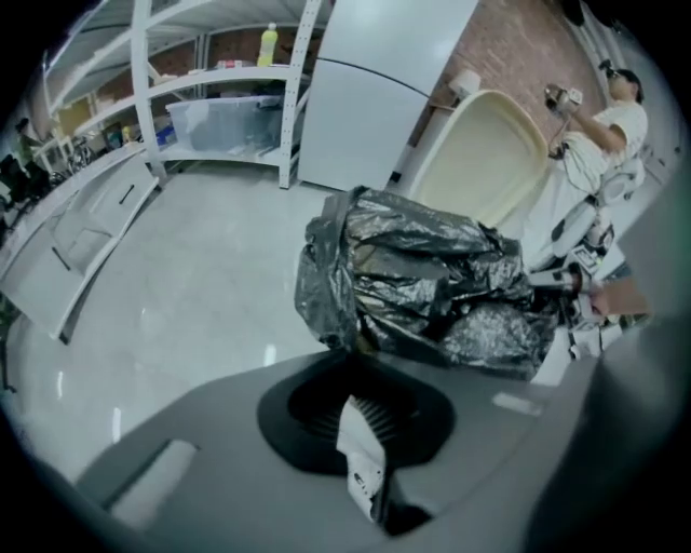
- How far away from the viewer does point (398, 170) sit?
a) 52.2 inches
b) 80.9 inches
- a) 52.2 inches
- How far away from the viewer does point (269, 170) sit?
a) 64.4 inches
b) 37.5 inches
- b) 37.5 inches
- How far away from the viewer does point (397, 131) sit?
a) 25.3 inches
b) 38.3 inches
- a) 25.3 inches
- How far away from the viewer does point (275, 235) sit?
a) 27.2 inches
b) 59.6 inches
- a) 27.2 inches
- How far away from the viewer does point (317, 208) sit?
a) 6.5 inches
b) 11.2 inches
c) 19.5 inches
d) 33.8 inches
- d) 33.8 inches
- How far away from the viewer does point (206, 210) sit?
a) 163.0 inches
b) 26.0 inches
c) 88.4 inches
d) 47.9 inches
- b) 26.0 inches
